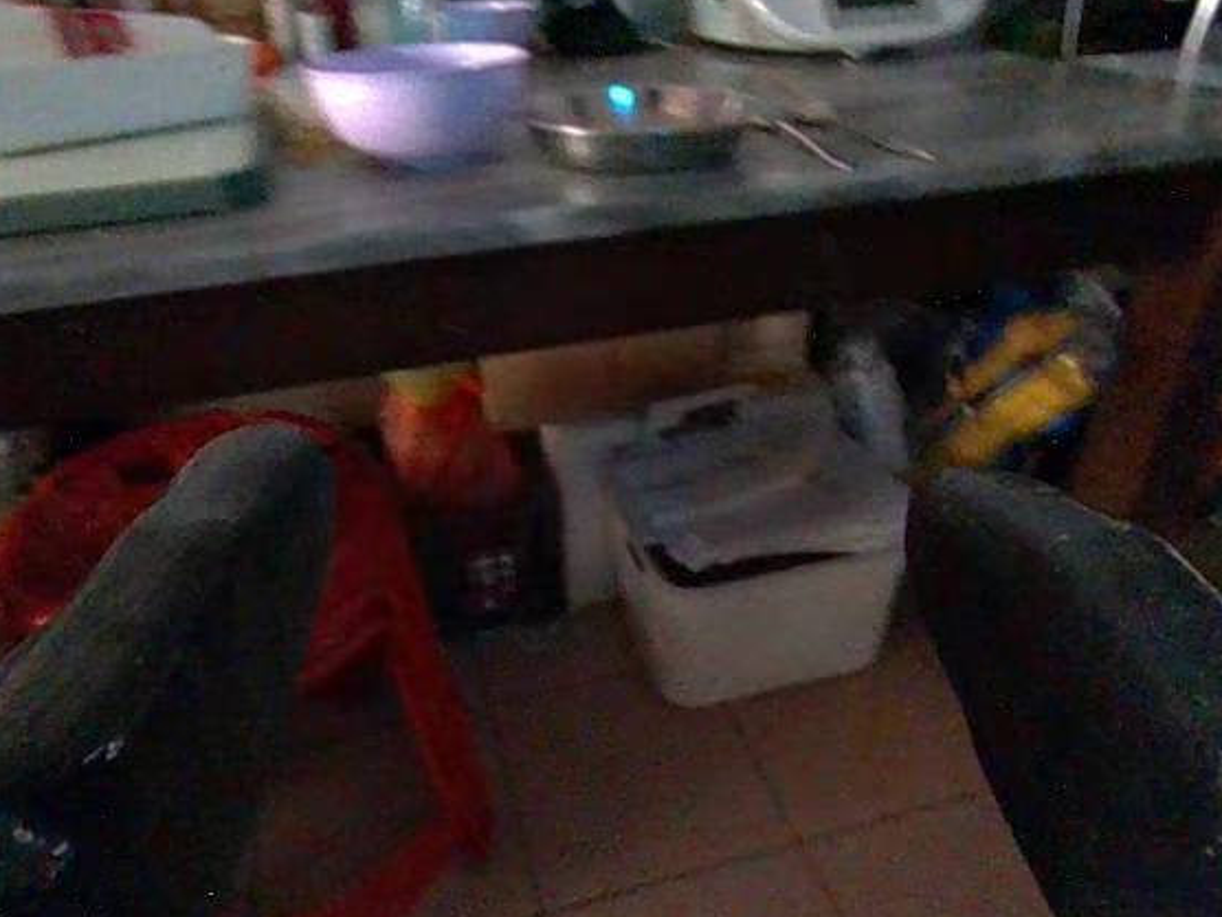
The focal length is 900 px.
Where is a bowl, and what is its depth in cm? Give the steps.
Location: (392, 113)
Endpoints: (322, 112), (524, 99)
Span in the image = √((524 - 322)² + (112 - 99)²) = 202 px
Physical span ≈ 12.9 cm
Distance from the camera = focal length · physical span / span in the image = 900 · 12.9 / 202 = 57.5 cm
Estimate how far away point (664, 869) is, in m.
0.932
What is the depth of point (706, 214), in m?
0.513
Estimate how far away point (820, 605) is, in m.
1.049
